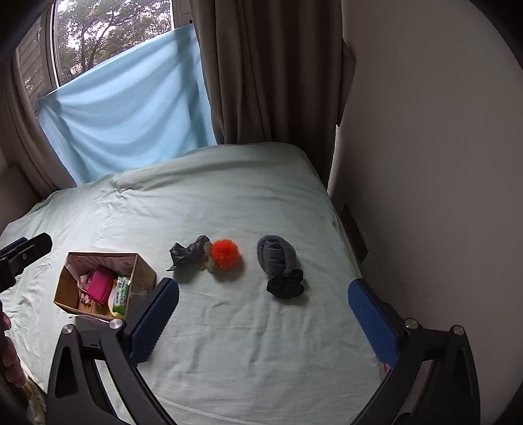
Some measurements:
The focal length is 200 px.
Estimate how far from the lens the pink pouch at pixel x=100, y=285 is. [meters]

Roughly 0.388 meters.

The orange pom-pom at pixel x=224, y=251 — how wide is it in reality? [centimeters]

About 6.0 centimeters across.

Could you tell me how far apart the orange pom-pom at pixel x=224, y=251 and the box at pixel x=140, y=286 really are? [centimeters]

Somewhere around 21.2 centimeters.

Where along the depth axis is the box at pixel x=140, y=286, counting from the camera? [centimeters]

About 37.2 centimeters from the camera.

